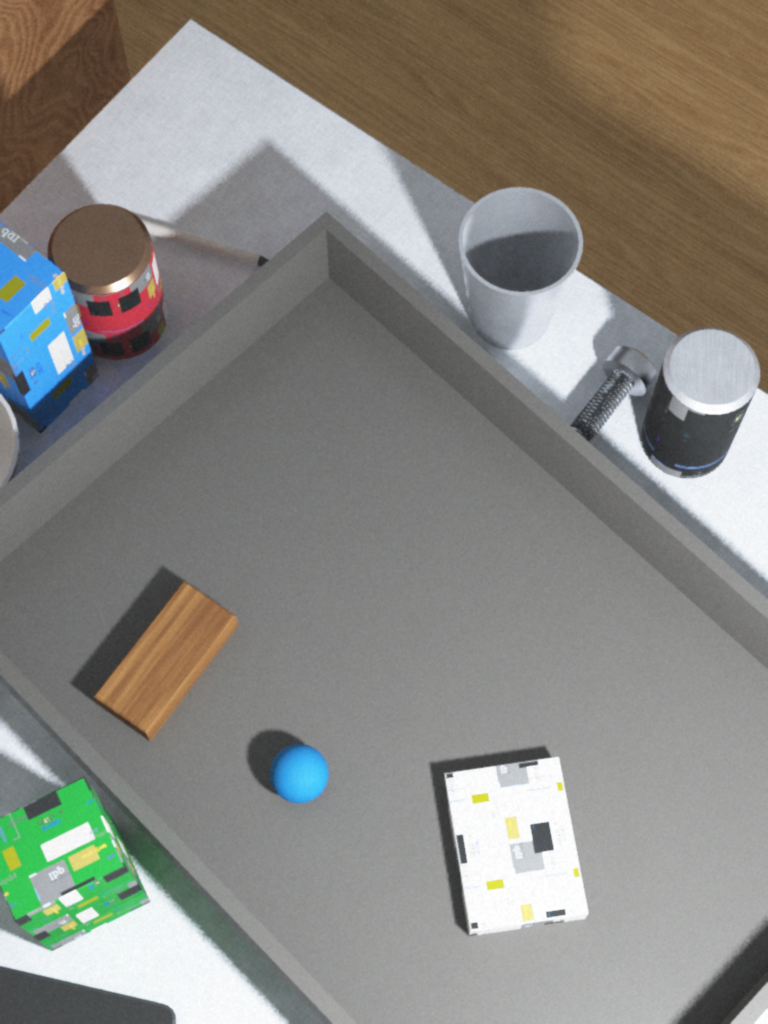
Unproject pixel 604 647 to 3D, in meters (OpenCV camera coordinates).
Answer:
(0.156, 0.096, 1.253)

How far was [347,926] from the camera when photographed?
46.49 inches

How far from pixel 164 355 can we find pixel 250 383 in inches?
3.62

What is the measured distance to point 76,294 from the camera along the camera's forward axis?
124.7 cm

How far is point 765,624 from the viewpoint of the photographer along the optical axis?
1195mm

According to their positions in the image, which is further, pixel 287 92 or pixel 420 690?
pixel 287 92

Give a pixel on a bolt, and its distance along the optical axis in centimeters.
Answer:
(615, 389), 130.1 centimeters

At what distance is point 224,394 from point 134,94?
28.2 cm

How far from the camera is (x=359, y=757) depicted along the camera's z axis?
48.17 inches

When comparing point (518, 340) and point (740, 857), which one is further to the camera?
point (518, 340)

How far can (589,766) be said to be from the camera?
4.007ft

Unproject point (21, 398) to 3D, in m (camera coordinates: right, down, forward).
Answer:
(-0.260, -0.081, 1.268)

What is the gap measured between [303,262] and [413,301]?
0.094m

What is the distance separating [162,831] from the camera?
1132mm

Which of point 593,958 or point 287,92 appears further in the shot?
point 287,92

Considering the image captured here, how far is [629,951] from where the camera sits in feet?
3.855

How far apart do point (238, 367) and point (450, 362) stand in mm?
163

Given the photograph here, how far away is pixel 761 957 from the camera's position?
3.850 feet

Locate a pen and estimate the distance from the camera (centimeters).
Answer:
(205,244), 136.7 centimeters
